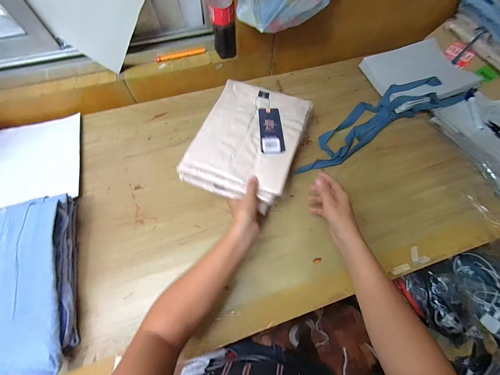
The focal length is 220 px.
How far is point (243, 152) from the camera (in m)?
0.450
